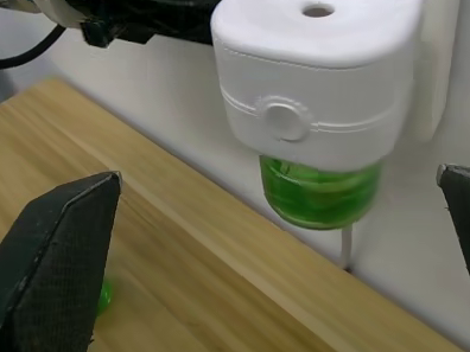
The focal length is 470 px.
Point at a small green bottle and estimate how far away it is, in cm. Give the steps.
Location: (311, 198)
Opposite edges: (264, 191), (374, 197)
Size in pixels = sqrt((374 - 264)^2 + (197 - 191)^2) = 110 px
True size: about 4.1 cm
Distance from the camera = focal length * true size / size in pixels = 470 * 4.1 / 110 = 17.5 cm
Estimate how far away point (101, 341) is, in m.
0.340
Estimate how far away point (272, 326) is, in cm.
32.8
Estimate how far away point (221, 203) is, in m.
0.414
